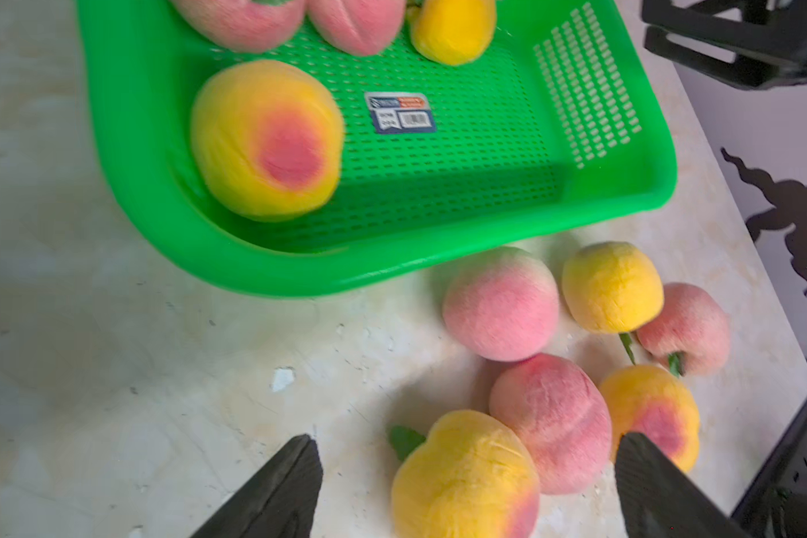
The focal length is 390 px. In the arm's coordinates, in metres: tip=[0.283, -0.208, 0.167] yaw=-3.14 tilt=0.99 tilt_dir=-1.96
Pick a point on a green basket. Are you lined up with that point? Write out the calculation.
Green basket: pixel (548, 149)
Going straight down, the gripper lands at: (324, 439)
Gap right in the image: about 0.185 m
Gap up in the image: about 0.246 m
Image right, in the arm's axes = (cos(yaw), sin(yaw)) = (cos(-3.14), sin(-3.14)) = (-1.000, -0.002)
Image up, in the arm's axes = (-sin(yaw), cos(yaw)) = (0.002, -1.000)
Move = gap right * image right + gap up * image up = 0.185 * (-1.000, -0.002) + 0.246 * (0.002, -1.000) = (-0.185, -0.246) m
Target = tip + move = (0.283, -0.208) + (-0.185, -0.246) = (0.098, -0.454) m
Length of the move = sqrt((-0.185)^2 + (-0.246)^2) = 0.308 m
Lined up (within 0.02 m)? 0.308 >= 0.02, so no
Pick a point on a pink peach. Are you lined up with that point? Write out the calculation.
Pink peach: pixel (545, 398)
Going straight down, the gripper lands at: (324, 439)
Gap right in the image: about 0.116 m
Gap up in the image: about 0.021 m
Image right, in the arm's axes = (cos(yaw), sin(yaw)) = (cos(-3.14), sin(-3.14)) = (-1.000, -0.002)
Image up, in the arm's axes = (-sin(yaw), cos(yaw)) = (0.002, -1.000)
Move = gap right * image right + gap up * image up = 0.116 * (-1.000, -0.002) + 0.021 * (0.002, -1.000) = (-0.116, -0.021) m
Target = tip + move = (0.283, -0.208) + (-0.116, -0.021) = (0.167, -0.229) m
Length of the move = sqrt((-0.116)^2 + (-0.021)^2) = 0.118 m
Lined up (within 0.02 m)? 0.118 >= 0.02, so no
